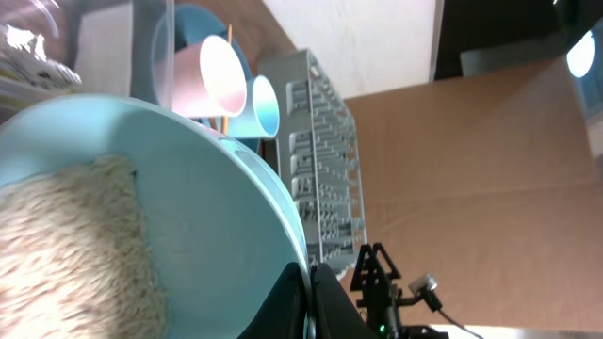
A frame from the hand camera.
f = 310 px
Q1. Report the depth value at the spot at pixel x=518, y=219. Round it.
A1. 98 centimetres

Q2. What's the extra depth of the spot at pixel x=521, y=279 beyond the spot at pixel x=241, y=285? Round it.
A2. 84 centimetres

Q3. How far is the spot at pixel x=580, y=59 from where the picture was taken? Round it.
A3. 97 centimetres

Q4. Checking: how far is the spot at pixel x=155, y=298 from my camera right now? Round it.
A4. 13 centimetres

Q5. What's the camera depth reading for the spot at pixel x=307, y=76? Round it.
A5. 55 centimetres

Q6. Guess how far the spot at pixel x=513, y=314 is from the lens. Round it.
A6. 96 centimetres

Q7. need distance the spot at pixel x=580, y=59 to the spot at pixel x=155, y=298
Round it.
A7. 134 centimetres

